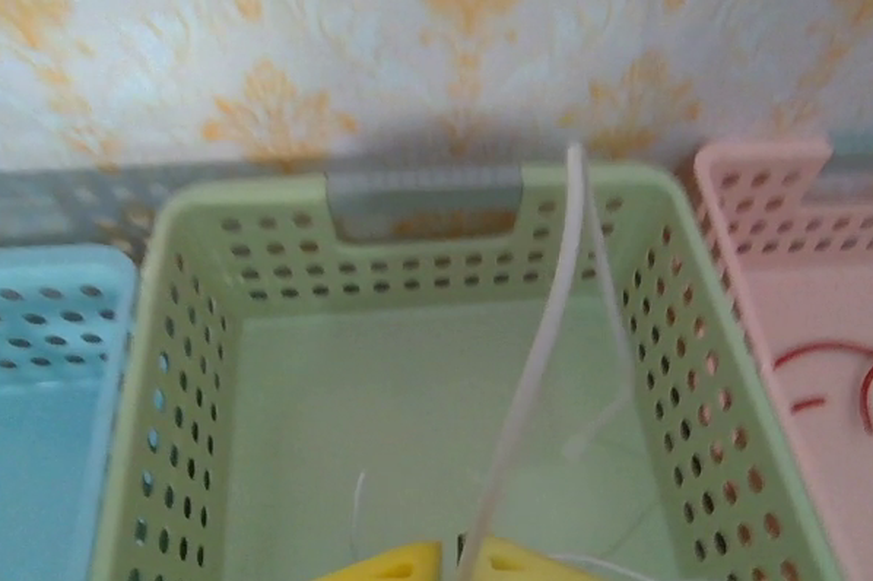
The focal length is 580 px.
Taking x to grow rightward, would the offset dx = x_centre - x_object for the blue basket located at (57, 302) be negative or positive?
positive
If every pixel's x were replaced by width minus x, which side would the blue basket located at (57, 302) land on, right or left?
right
